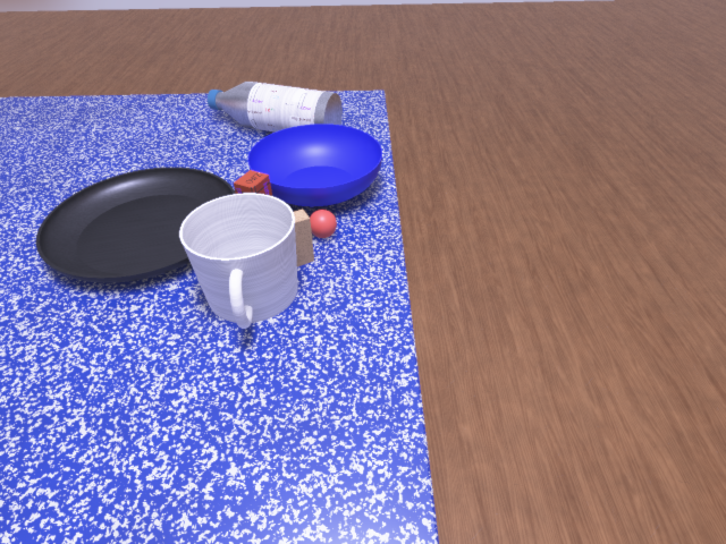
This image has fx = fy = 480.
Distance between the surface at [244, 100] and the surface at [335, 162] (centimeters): 17.7 cm
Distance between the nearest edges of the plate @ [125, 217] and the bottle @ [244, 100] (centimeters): 14.5 cm
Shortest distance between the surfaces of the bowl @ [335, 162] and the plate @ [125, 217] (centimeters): 2.6 cm
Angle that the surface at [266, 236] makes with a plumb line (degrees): 4°
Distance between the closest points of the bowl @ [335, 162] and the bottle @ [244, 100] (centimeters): 2.5 cm
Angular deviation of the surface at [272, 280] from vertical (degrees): 4°
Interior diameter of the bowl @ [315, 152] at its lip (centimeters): 16.0 cm
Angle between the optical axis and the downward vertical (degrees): 48°
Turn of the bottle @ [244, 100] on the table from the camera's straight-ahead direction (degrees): 68°
